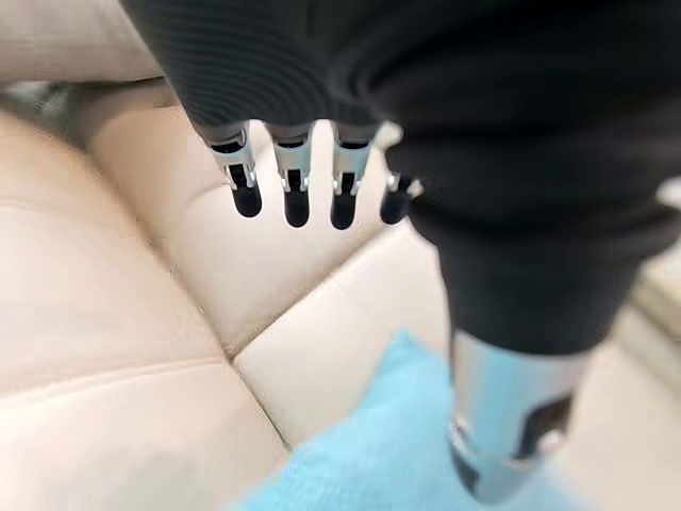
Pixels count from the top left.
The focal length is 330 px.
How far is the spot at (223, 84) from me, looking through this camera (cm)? 7.4
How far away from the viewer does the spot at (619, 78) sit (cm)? 3.4
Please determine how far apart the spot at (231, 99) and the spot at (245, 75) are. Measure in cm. 1.3
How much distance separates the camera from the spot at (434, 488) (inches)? 8.1
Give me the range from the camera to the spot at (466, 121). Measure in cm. 4.3
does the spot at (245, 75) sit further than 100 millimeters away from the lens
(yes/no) No.
